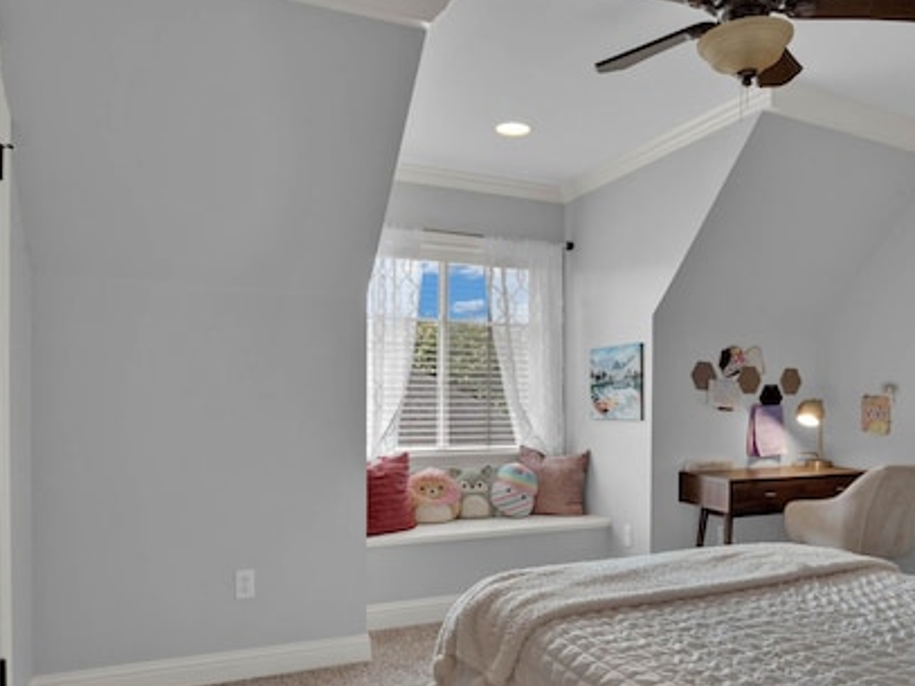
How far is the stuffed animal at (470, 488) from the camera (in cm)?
442.6
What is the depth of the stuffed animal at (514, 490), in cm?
439.5
